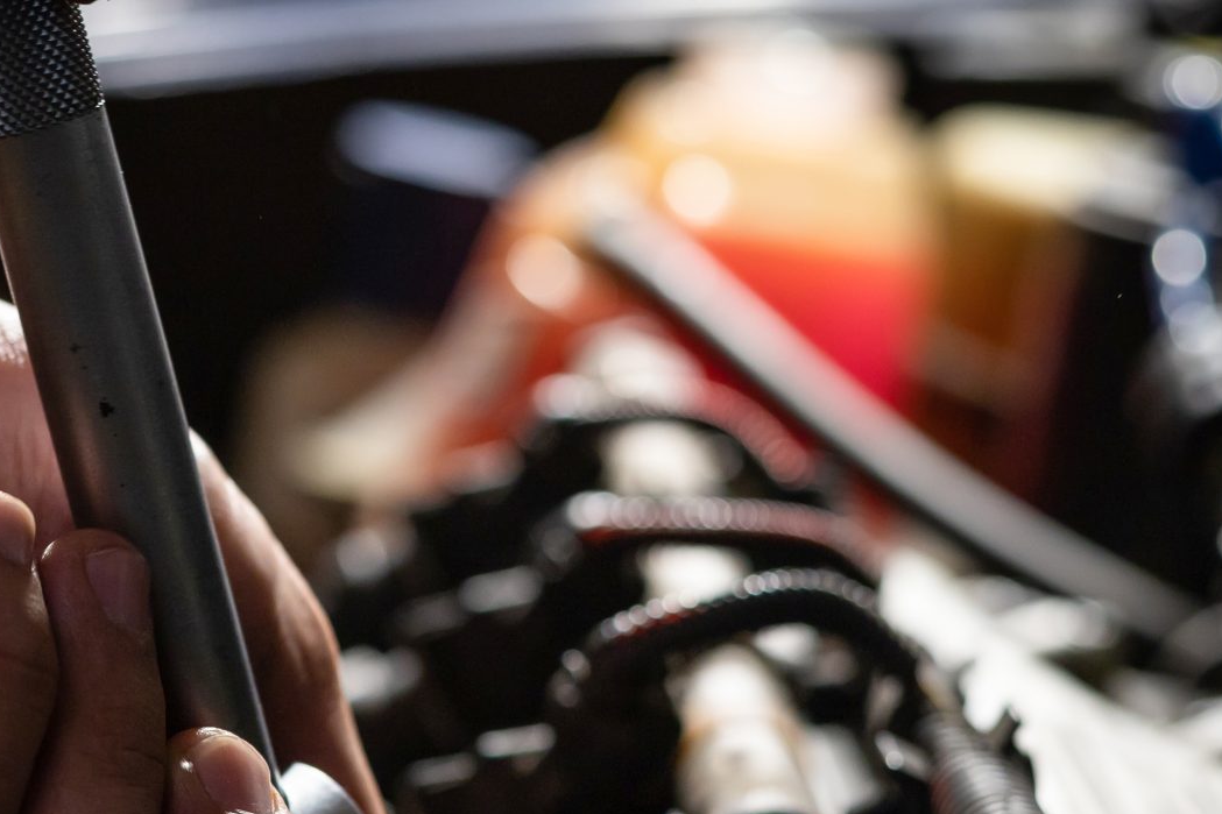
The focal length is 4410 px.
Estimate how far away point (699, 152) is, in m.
1.078
